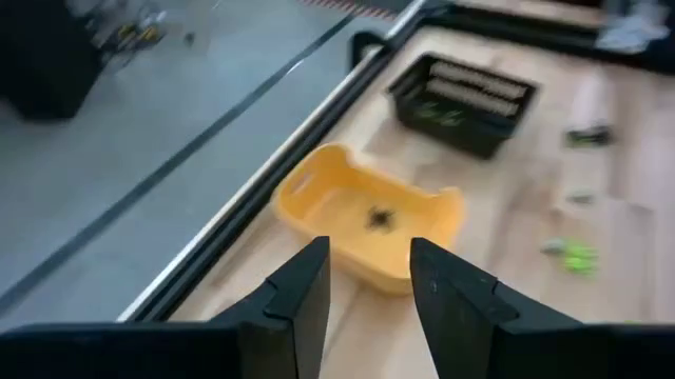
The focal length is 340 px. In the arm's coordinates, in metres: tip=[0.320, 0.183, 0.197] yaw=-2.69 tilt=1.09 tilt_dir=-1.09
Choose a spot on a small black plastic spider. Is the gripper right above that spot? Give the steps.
Small black plastic spider: pixel (381, 220)
Spot straight below the gripper: below the picture
Error right in the picture ≈ 0.020 m
Error up in the picture ≈ 0.156 m
Picture right, in the arm's axes = (cos(yaw), sin(yaw)) = (cos(-2.69), sin(-2.69)) = (-0.900, -0.436)
Picture up, in the arm's axes = (-sin(yaw), cos(yaw)) = (0.436, -0.900)
Move = error right × picture right + error up × picture up = 0.020 × (-0.900, -0.436) + 0.156 × (0.436, -0.900) = (0.050, -0.149) m
Goal = tip + move = (0.320, 0.183) + (0.050, -0.149) = (0.370, 0.034) m
Distance to move = √(0.050² + (-0.149)²) = 0.157 m
Lined up (within 0.02 m)? 0.157 ≥ 0.02, so no
